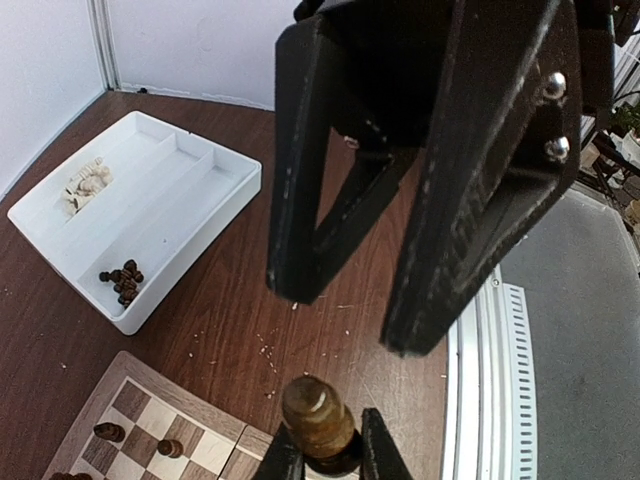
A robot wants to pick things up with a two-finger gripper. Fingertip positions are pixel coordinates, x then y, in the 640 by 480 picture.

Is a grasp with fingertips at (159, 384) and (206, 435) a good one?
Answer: No

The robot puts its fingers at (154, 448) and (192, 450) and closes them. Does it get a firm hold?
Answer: Yes

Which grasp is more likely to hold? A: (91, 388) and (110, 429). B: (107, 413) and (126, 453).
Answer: B

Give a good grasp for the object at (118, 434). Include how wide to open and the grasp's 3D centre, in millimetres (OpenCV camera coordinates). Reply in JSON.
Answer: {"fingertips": [[106, 417], [124, 450]], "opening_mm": 34, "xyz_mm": [-186, 160, 222]}

